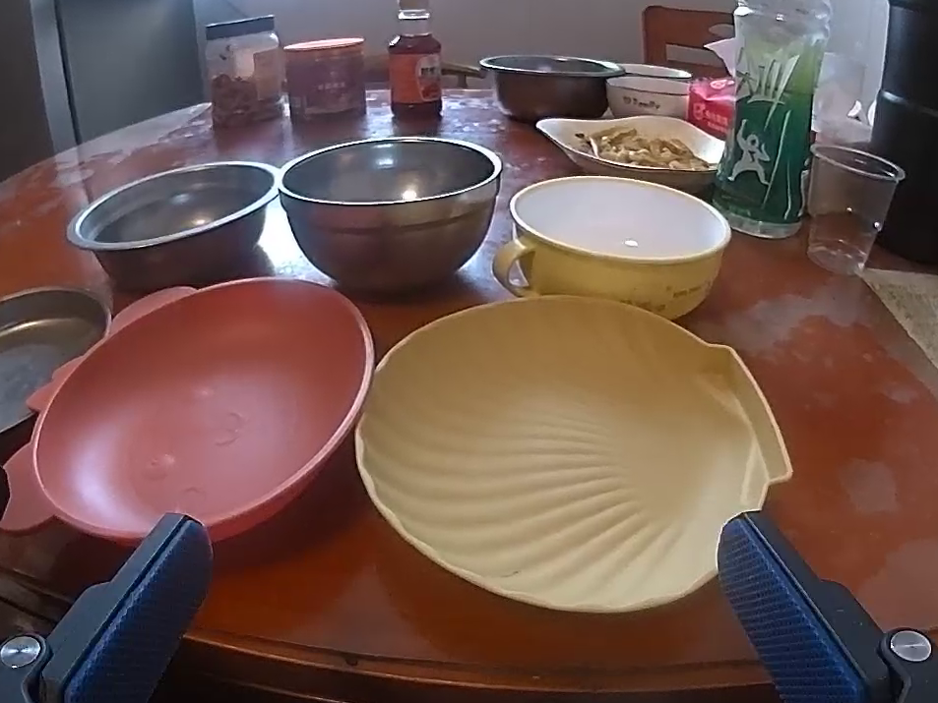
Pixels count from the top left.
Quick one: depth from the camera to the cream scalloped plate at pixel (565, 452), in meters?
Roughly 0.211 m.

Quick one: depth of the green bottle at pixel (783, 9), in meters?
Roughly 0.304 m.

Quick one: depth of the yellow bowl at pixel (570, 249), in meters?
Roughly 0.257 m.

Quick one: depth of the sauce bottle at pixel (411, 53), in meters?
Roughly 0.627 m.

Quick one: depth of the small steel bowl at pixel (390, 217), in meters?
Roughly 0.263 m.

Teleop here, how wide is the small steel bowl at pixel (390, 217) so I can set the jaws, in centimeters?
9.9 cm or so.

